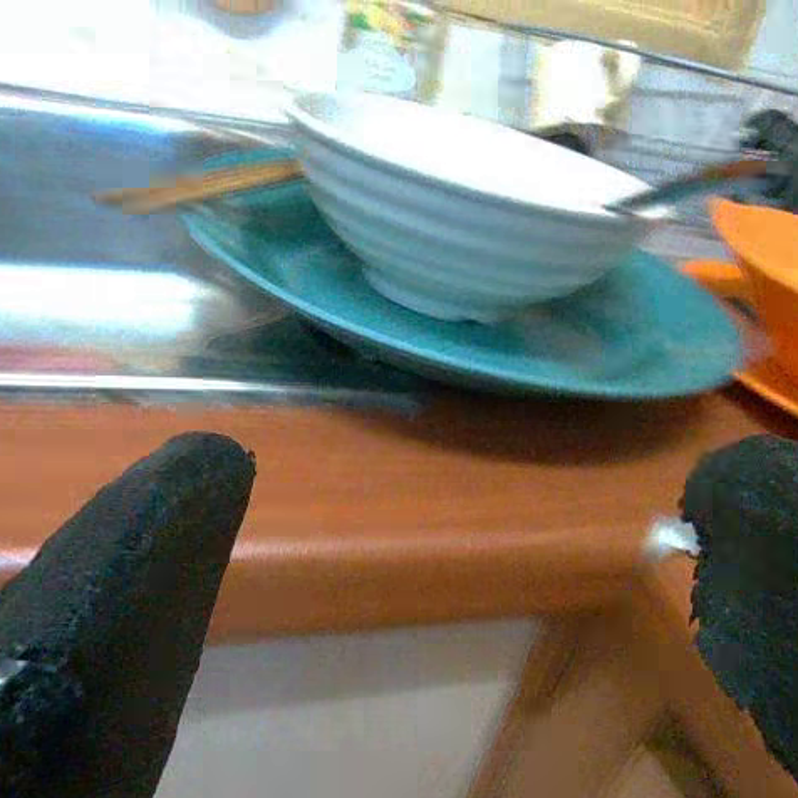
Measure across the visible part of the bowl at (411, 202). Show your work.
Real span ≈ 12.1 cm
Opposite edges: (302, 166), (609, 268)
Apparent span = sqrt((609 - 302)^2 + (268 - 166)^2) = 324 px
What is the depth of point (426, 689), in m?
0.263
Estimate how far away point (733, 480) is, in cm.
8.8
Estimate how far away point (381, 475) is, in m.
0.206
